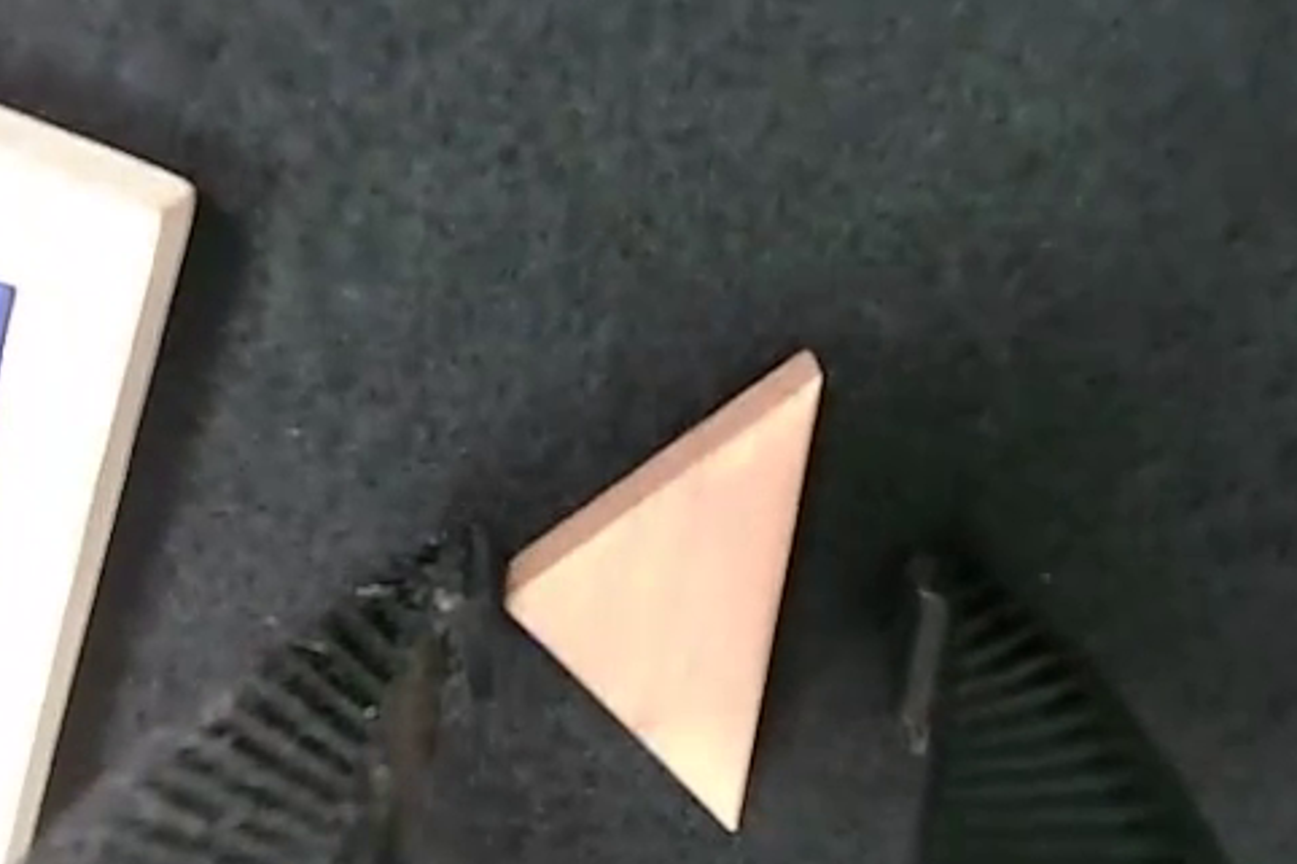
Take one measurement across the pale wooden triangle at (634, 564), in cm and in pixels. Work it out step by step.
Real span ≈ 2.4 cm
Endpoints: (530, 545), (784, 593)
Apparent span = √((784 - 530)² + (593 - 545)²) = 258 px
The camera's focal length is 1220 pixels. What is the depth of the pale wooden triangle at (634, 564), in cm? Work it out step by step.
Distance = focal length · real span / apparent span = 1220 · 2.4 / 258 = 11.3 cm
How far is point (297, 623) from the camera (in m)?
0.122
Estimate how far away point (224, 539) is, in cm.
11.8
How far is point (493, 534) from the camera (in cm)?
11.7
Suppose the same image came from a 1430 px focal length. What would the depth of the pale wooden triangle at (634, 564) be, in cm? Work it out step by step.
Distance = focal length · real span / apparent span = 1430 · 2.4 / 258 = 13.3 cm
